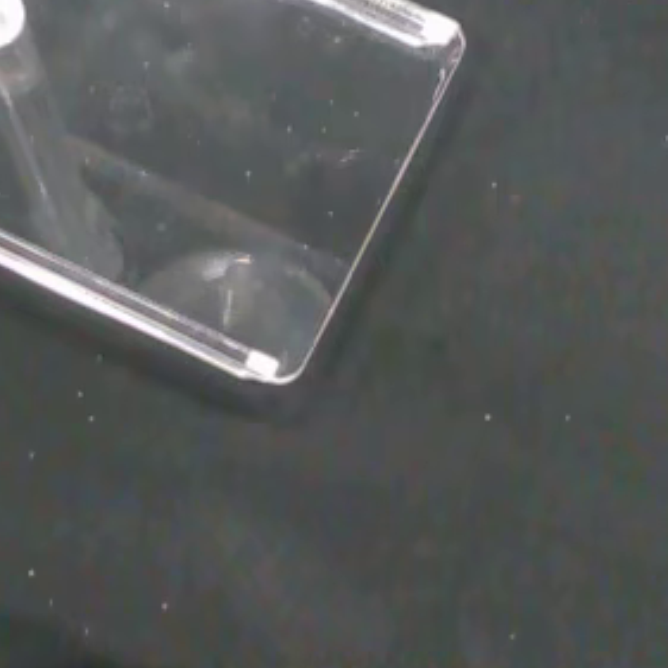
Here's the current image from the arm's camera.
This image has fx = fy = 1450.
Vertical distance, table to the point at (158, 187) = 0.0 in
